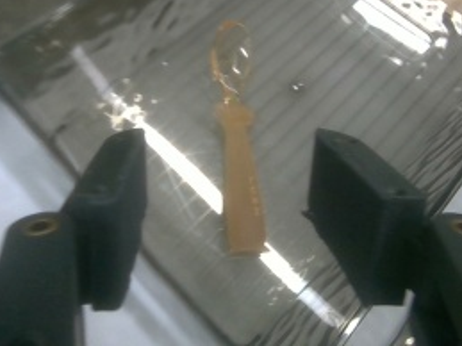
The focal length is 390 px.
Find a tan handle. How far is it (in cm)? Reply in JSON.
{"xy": [243, 202], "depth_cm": 19.4}
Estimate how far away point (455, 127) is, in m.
0.223
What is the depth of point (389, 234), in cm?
7.1
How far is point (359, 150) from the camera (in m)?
0.089
